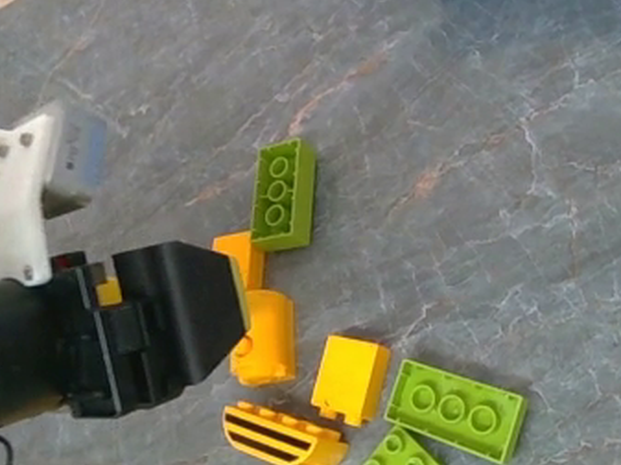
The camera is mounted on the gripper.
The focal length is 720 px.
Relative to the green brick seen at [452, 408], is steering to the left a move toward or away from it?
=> away from
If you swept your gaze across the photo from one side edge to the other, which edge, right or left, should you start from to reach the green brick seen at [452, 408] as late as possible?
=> left
